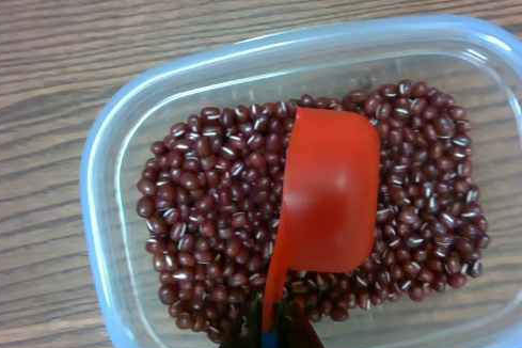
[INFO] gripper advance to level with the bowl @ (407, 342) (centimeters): 6.2
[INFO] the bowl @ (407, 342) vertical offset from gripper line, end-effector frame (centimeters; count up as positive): -7.8
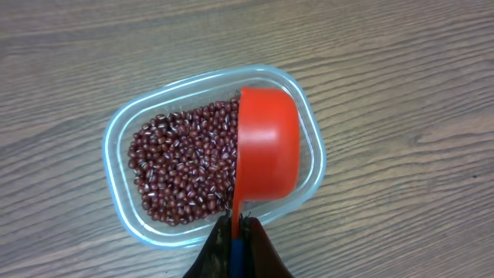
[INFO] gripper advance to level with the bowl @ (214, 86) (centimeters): 12.3
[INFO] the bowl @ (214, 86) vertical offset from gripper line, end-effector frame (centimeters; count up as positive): 2.6
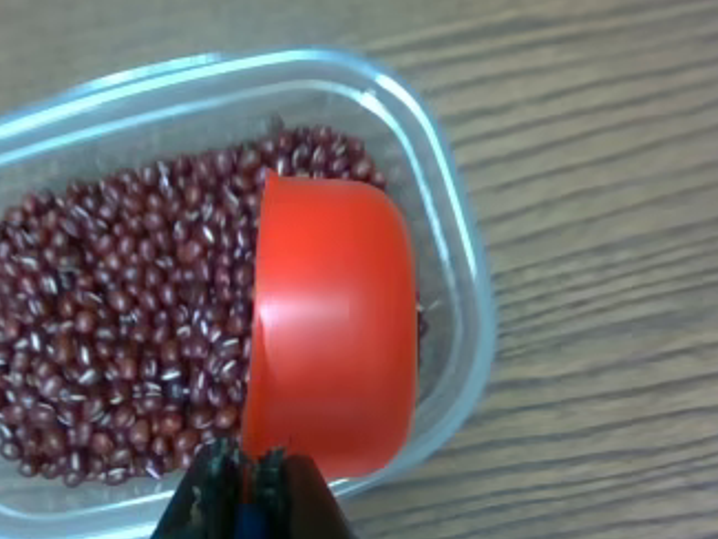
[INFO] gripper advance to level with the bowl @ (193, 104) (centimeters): 12.3
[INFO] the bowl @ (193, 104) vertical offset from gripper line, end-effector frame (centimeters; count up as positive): 1.9
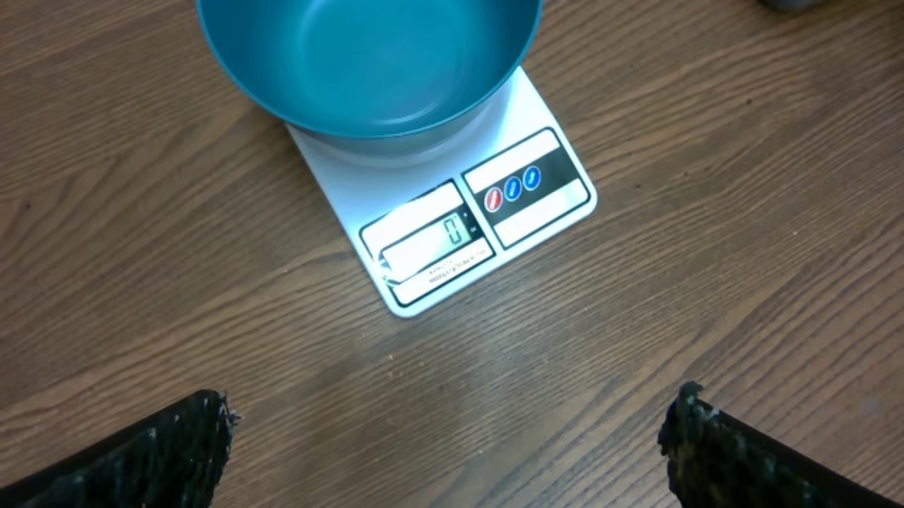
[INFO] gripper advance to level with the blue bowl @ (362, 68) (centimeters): 23.0
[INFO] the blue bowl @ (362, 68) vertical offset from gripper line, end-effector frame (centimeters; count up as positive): 5.2
